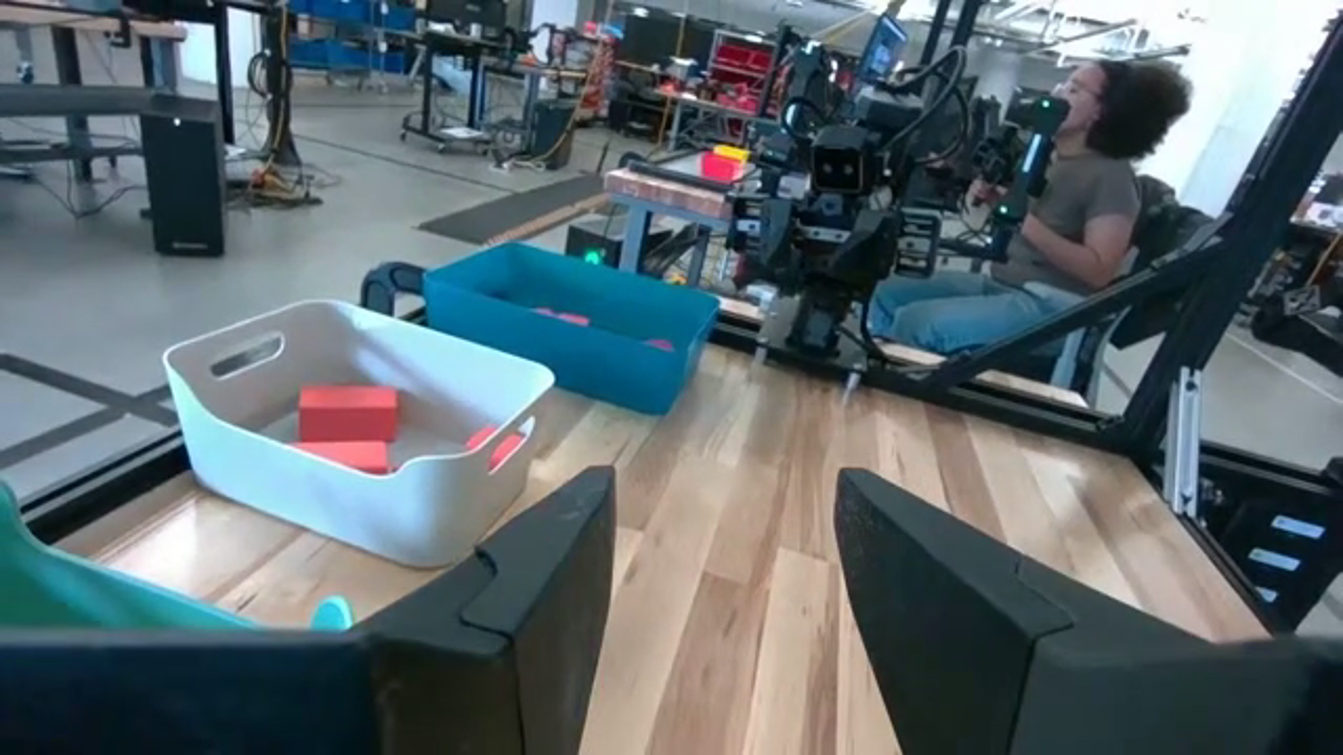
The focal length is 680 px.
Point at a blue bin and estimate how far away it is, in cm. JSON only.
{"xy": [515, 282], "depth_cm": 77.5}
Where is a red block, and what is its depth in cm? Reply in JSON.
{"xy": [347, 412], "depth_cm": 45.5}
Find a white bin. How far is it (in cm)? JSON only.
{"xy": [412, 514], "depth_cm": 35.9}
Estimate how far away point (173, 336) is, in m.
2.233
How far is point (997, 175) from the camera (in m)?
0.604
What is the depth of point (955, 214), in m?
0.598
